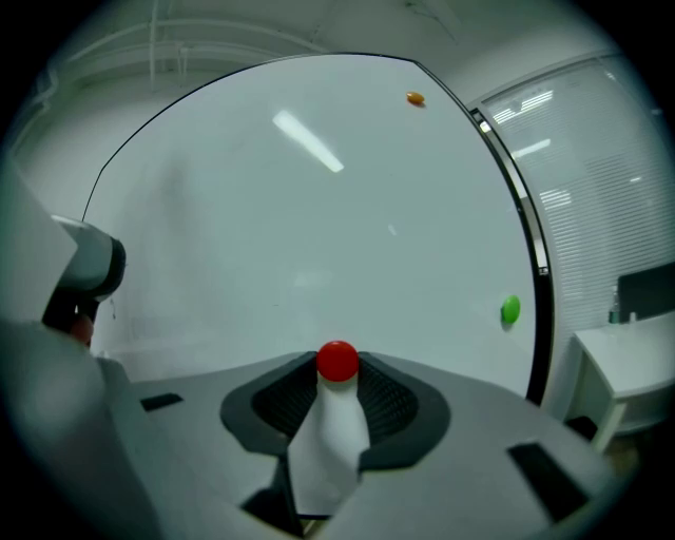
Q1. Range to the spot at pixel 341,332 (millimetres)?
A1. 116

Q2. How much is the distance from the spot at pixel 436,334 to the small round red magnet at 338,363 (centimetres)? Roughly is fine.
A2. 8

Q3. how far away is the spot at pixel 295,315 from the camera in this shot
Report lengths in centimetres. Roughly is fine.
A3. 12

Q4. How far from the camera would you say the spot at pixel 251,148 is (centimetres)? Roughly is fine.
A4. 14

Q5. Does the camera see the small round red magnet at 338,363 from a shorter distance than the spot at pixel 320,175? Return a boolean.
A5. True

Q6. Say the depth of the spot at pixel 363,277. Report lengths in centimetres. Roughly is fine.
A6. 12

